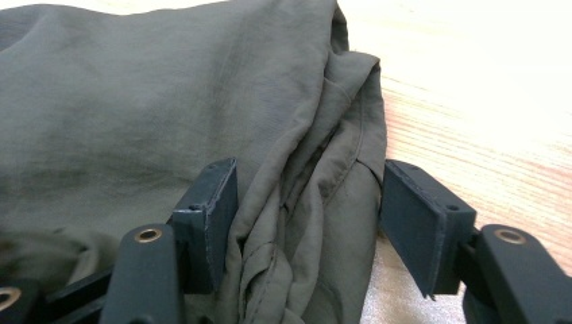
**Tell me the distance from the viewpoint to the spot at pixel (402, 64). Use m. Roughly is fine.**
Roughly 0.16 metres

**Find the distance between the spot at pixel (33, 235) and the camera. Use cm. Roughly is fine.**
Roughly 9 centimetres

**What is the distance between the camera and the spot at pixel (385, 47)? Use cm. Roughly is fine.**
Roughly 16 centimetres

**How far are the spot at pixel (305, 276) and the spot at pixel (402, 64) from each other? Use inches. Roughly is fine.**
Roughly 5 inches

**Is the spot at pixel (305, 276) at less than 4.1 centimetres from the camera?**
No

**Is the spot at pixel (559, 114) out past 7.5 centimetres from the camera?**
Yes

